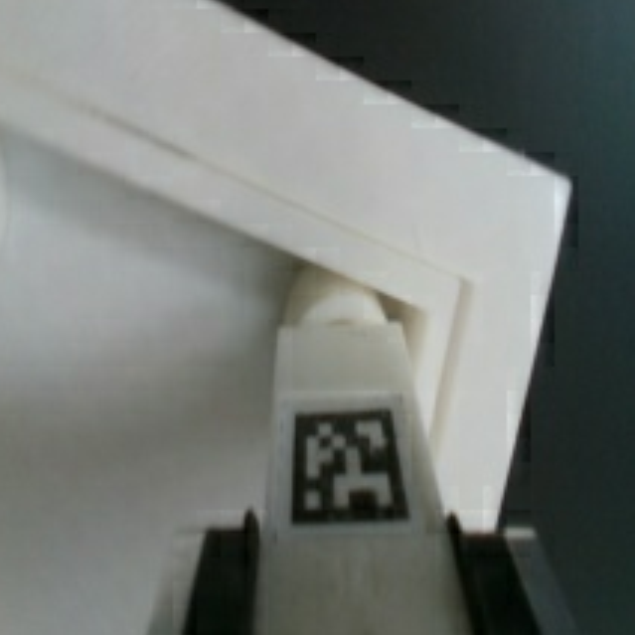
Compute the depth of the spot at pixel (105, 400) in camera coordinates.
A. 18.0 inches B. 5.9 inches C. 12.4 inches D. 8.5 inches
B
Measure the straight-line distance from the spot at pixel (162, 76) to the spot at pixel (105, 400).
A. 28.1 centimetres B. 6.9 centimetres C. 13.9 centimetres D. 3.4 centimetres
B
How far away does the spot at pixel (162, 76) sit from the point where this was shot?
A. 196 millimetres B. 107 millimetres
B
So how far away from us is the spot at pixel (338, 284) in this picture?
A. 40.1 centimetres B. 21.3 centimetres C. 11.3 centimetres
C
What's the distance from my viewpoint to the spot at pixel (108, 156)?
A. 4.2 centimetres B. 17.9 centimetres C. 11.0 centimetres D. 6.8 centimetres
C
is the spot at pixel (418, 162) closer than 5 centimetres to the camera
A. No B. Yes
A
